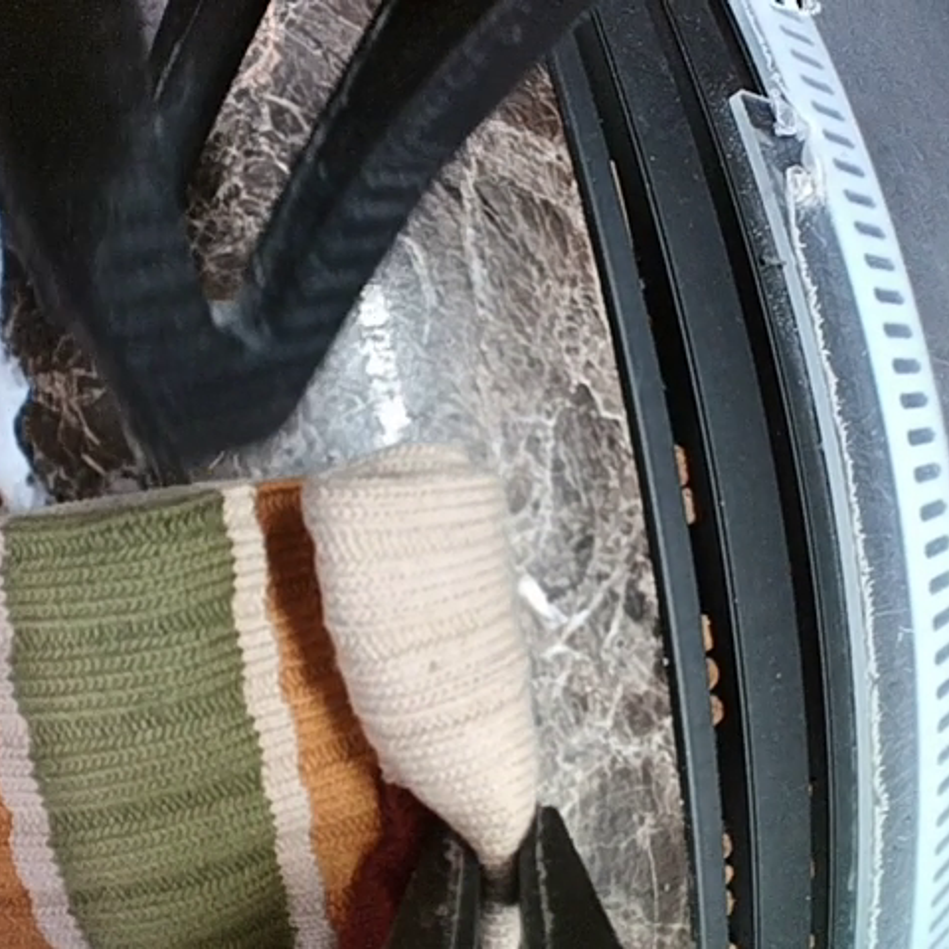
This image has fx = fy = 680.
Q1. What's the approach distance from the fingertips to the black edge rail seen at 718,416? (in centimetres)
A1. approximately 7.2cm

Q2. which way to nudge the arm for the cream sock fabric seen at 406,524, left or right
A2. left

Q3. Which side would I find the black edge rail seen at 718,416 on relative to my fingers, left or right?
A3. right

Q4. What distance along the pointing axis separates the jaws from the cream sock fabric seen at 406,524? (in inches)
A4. approximately 0.4in

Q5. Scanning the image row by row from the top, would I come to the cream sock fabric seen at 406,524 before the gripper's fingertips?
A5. yes

